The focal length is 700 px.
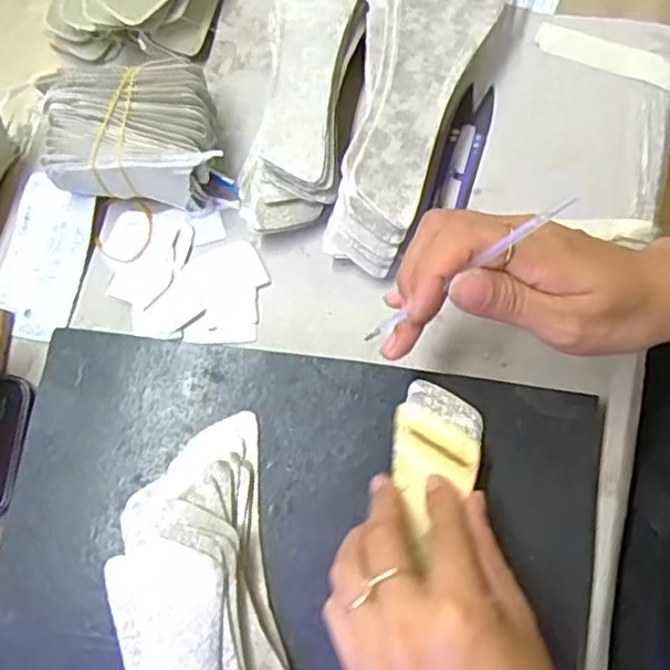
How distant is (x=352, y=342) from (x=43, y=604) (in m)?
0.22

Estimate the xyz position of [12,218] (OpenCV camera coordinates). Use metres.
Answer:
(-0.205, -0.074, 0.441)

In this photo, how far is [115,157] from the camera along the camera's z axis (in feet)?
1.27

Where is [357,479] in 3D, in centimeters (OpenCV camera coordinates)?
(1.2, 7.6, 36.7)

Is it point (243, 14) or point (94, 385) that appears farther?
point (243, 14)

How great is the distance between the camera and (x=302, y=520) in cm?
36.5

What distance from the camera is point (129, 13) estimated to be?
0.42 m

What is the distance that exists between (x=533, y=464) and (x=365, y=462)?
0.09 meters

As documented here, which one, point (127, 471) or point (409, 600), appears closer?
point (409, 600)

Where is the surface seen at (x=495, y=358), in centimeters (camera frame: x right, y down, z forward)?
(9.1, 1.3, 39.4)

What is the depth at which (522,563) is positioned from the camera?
35.5cm

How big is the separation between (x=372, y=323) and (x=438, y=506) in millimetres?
122

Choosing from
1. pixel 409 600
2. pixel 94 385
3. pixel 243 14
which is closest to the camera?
pixel 409 600

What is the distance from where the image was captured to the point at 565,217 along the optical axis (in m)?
0.41

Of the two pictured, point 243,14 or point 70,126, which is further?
point 243,14

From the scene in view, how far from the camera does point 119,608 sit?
0.33 meters

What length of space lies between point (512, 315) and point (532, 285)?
0.01m

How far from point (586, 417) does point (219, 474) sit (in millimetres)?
195

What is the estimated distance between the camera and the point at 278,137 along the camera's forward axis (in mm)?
398

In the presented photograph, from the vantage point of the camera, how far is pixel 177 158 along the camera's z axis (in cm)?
38.0

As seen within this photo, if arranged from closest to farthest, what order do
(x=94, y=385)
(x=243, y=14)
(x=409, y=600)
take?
(x=409, y=600)
(x=94, y=385)
(x=243, y=14)

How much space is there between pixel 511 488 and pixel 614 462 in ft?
0.21

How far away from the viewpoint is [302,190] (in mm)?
399
